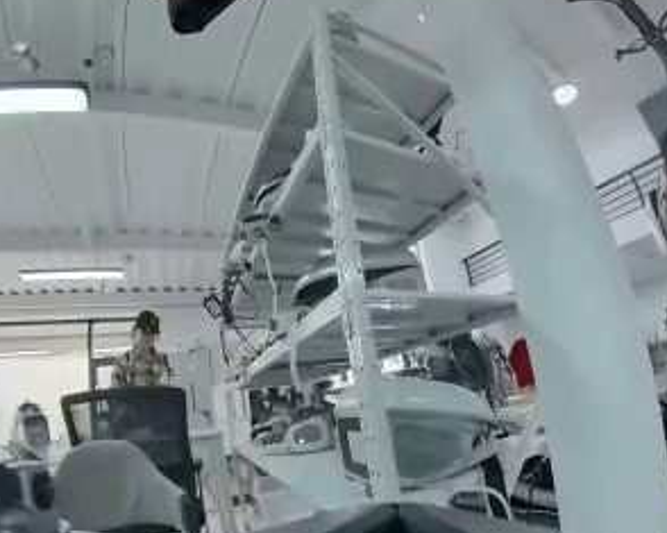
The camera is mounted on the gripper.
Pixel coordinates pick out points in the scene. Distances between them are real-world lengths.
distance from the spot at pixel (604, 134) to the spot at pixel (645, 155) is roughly 84 centimetres
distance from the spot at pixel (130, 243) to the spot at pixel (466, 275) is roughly 575 centimetres
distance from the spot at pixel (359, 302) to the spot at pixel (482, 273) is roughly 658 centimetres
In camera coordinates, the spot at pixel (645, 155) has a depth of 411 centimetres.
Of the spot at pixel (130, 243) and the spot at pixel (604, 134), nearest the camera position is the spot at pixel (130, 243).
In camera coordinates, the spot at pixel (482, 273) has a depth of 647 centimetres.
